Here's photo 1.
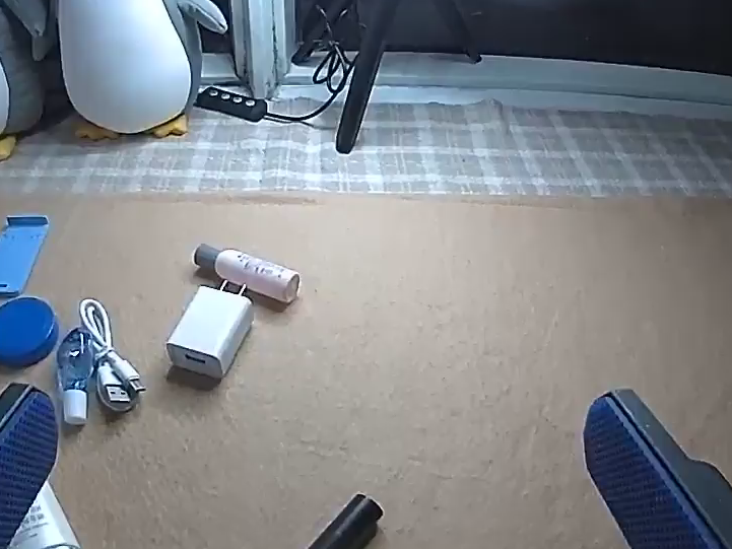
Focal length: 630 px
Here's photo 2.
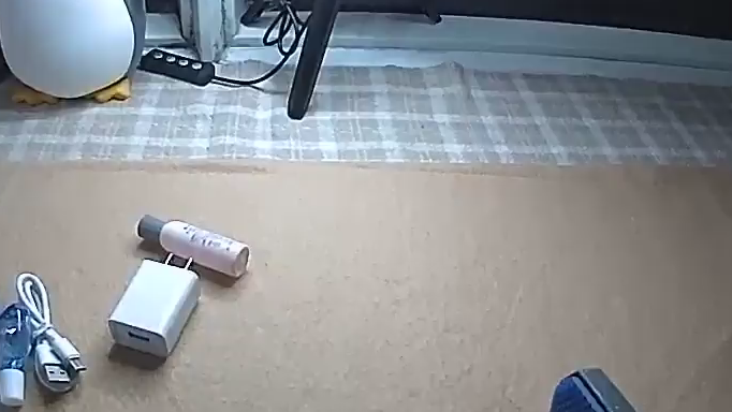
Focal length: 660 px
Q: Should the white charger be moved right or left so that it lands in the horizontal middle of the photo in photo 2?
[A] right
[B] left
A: A
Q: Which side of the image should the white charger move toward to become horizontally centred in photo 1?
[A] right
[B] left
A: A
